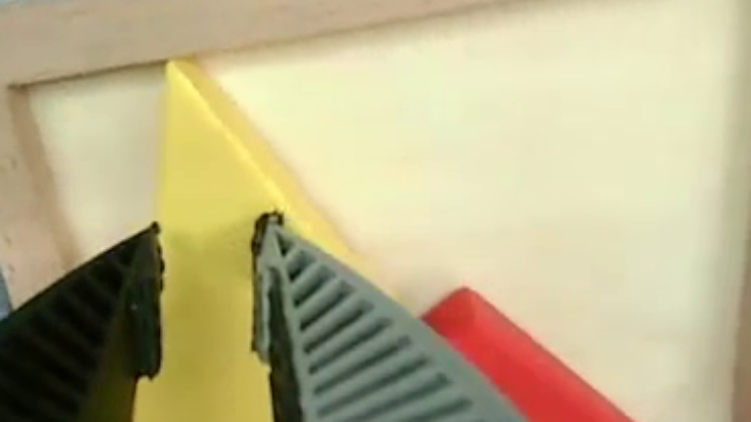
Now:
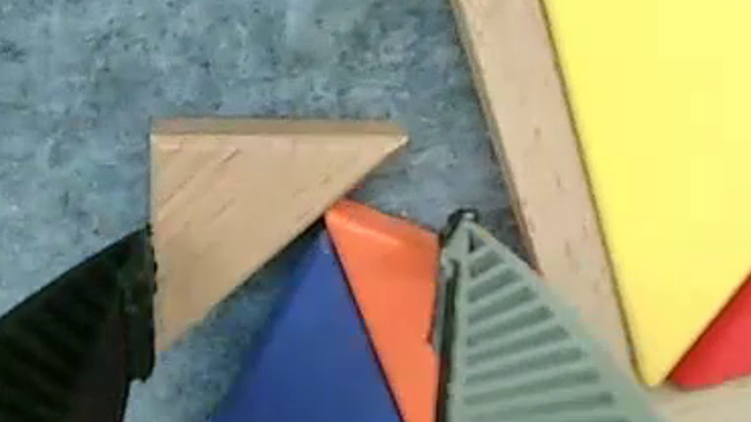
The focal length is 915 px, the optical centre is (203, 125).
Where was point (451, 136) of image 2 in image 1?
hidden
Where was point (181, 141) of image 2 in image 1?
out of view
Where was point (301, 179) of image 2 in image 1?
out of view
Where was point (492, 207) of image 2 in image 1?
out of view
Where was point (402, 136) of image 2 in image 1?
out of view
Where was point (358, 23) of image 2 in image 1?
out of view
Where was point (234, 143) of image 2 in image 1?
out of view
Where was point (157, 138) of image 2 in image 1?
out of view
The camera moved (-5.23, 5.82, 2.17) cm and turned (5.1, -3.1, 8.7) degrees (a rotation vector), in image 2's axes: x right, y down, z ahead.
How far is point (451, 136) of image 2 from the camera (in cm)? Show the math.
Same point in image 1: hidden, so can't triangulate
Estimated depth ~ 13.1 cm
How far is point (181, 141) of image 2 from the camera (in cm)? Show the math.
Same point in image 1: out of view, so can't triangulate
Estimated depth ~ 12.4 cm
